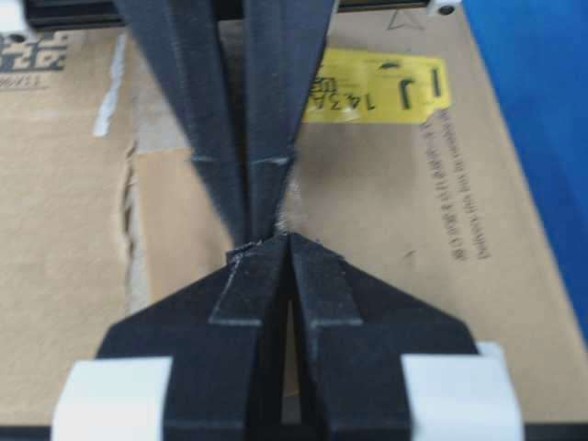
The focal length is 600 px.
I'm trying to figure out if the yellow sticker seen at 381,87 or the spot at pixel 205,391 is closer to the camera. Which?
the spot at pixel 205,391
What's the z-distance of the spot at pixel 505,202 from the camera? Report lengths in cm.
19.2 cm
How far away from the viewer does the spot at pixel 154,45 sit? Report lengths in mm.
140 mm
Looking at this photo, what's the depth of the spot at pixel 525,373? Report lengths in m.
0.163 m
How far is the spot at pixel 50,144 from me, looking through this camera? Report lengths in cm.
19.4 cm
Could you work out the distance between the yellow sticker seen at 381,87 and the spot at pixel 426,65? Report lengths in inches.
0.9 in
